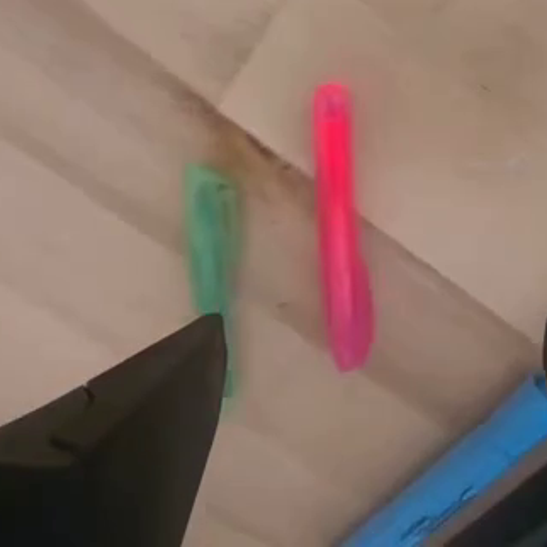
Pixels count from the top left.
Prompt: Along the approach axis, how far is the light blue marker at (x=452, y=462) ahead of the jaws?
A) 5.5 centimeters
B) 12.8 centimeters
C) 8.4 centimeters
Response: A

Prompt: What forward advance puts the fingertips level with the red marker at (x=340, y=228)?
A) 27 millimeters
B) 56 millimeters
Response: B

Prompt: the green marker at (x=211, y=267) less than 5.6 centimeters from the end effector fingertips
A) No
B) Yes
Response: A

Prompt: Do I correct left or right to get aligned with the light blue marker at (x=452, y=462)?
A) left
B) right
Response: B

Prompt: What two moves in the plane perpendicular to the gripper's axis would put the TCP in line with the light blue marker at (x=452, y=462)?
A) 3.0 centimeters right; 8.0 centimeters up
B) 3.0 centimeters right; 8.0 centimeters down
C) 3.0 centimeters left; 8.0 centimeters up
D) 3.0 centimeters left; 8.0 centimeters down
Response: B

